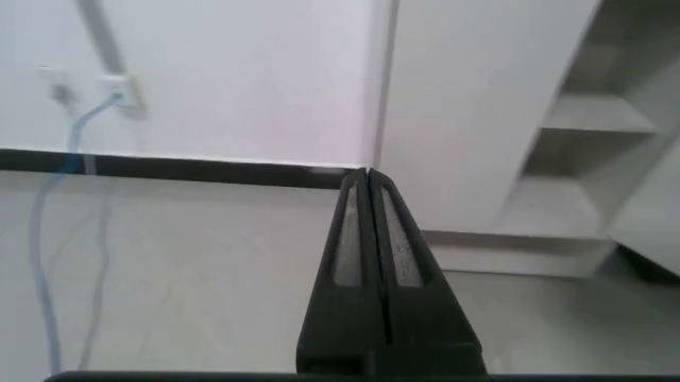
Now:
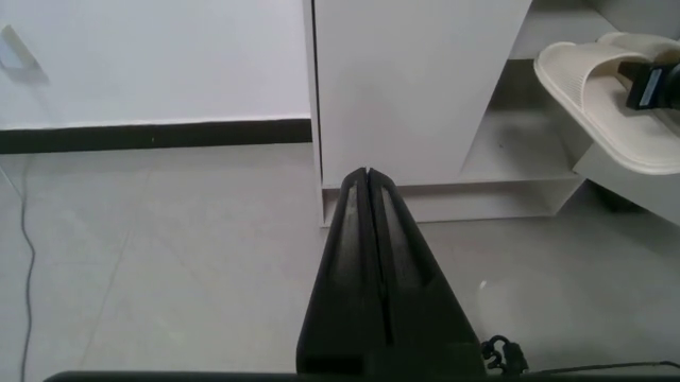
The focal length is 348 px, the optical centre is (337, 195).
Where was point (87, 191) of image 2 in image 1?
[159, 212]
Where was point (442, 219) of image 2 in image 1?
[476, 270]
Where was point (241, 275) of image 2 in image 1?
[286, 301]
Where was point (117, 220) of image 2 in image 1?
[181, 239]
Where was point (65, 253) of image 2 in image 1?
[133, 263]
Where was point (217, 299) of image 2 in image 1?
[262, 320]
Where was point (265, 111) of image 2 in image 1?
[320, 159]
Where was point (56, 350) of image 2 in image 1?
[116, 348]
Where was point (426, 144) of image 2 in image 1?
[468, 196]
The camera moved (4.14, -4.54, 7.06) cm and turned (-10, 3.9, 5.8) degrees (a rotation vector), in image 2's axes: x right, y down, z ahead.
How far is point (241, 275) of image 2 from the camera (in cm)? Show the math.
Match in image 1: (286, 301)
Lens distortion: small
With the camera's turn undone = (286, 301) rotated by (10, -3.9, -5.8) degrees = (272, 244)
Disparity in x = 272 - 241 = 31 px
Pixels from centre = 272 - 337 = -65 px
Depth = (focal length * move right - pixels from centre * move ahead) / disparity = (348 * 4.14 - (-65) * 7.06) / 31 = (1440.72 - (-458.9)) / 31 = 1899.62 / 31 = 61.3 cm
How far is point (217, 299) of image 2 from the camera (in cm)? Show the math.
Match in image 1: (262, 320)
Lens distortion: small
With the camera's turn undone = (262, 320) rotated by (10, -3.9, -5.8) degrees = (251, 264)
Disparity in y = 264 - 299 = -35 px
Pixels from centre = 264 - 195 = 69 px
Depth = (focal length * move down - pixels from centre * move ahead) / disparity = (348 * (-4.54) - 69 * 7.06) / (-35) = (-1579.92 - 487.14) / (-35) = -2067.06 / (-35) = 59.1 cm
